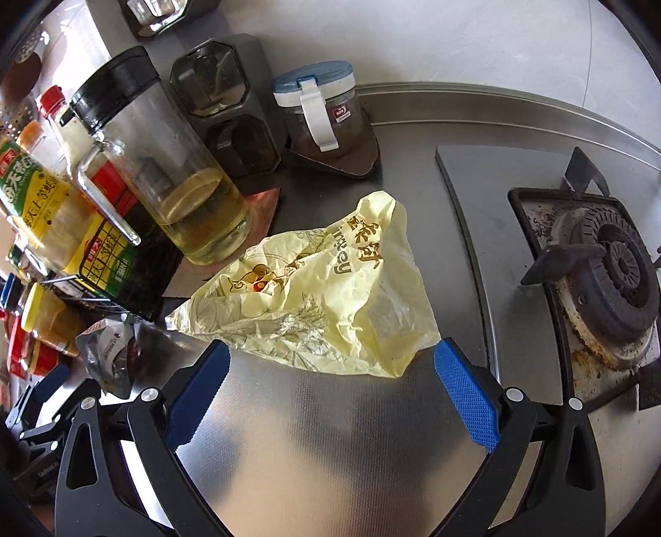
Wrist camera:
For the spot at pixel (179,210) versus the spot at pixel (394,483), the deeper object is the spot at pixel (179,210).
For the yellow bag at (322,298) versus the spot at pixel (187,263), the deeper object is the spot at pixel (187,263).
For the spot at pixel (501,319) versus the spot at pixel (184,394), the deeper object is the spot at pixel (501,319).
For the spot at pixel (331,305) versus the spot at pixel (231,269), the deeper object is the spot at pixel (231,269).
